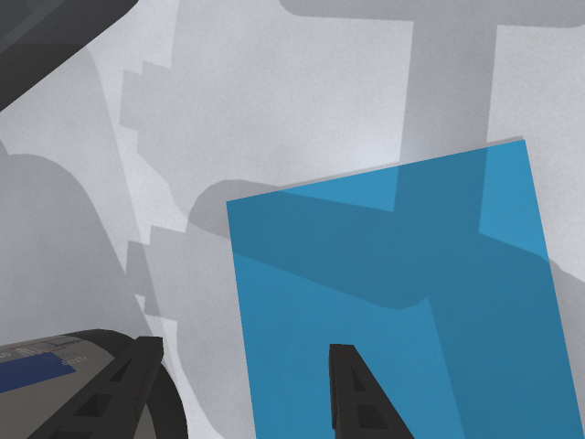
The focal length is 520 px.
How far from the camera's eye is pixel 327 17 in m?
0.144

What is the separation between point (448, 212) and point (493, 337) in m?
0.031

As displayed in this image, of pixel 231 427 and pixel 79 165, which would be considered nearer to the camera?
pixel 231 427

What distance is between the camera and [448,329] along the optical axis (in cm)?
12.5

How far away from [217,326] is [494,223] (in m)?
0.080

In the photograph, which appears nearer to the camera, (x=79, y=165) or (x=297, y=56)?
(x=297, y=56)

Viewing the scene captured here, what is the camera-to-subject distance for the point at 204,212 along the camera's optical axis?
0.154 metres

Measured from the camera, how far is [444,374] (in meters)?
0.124

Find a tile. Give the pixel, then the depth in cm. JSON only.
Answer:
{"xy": [407, 299], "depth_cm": 12.9}

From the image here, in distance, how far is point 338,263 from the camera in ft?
0.444

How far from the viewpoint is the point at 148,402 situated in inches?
5.51

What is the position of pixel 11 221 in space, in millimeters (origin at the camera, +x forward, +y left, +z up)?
(180, 96, -1)

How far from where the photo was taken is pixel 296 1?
0.484 feet

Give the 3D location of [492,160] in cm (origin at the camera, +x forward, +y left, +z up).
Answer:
(12.4, -4.7, 1.4)

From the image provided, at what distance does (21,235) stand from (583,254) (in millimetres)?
169

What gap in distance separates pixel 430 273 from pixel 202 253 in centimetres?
6.5

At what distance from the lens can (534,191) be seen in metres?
0.120

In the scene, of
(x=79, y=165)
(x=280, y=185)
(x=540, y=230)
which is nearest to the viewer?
(x=540, y=230)
